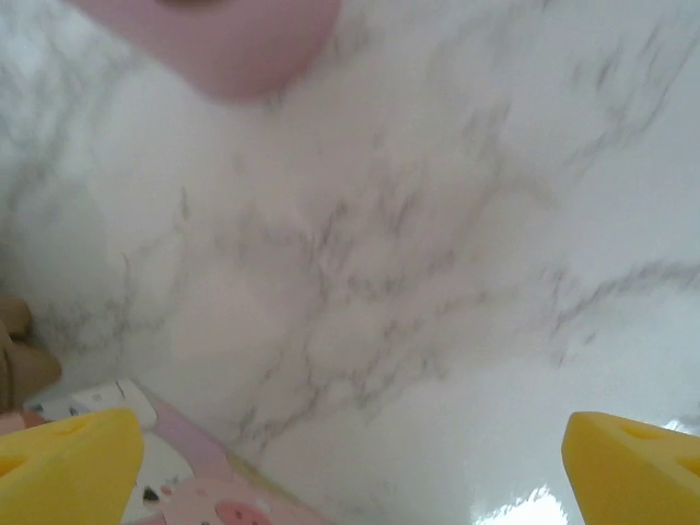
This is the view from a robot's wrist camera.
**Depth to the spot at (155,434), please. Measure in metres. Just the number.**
0.209

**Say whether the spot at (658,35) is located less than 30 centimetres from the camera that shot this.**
yes

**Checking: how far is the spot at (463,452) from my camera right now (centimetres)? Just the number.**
18.9

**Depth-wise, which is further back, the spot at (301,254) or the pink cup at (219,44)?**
spot at (301,254)

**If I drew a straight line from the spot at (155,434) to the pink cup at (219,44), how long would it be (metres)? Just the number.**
0.181

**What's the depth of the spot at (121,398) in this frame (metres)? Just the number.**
0.225

